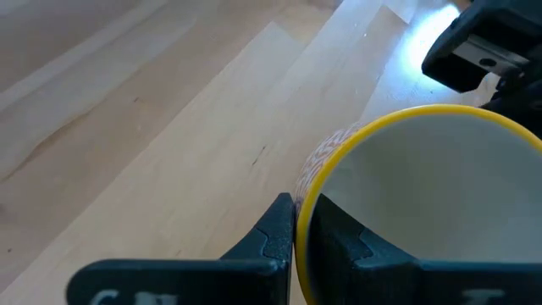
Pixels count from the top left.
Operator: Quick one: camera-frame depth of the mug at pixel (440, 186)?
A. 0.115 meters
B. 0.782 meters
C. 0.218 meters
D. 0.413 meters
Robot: A
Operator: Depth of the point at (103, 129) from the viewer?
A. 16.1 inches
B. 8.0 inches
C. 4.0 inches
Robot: B
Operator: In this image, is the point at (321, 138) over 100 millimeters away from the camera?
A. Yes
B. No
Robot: A
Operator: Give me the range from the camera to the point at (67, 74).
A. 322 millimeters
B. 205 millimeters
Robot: B
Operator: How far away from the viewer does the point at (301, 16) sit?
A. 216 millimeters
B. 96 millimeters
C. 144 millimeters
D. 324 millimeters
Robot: D
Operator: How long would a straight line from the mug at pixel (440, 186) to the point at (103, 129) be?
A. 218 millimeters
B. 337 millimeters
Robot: A
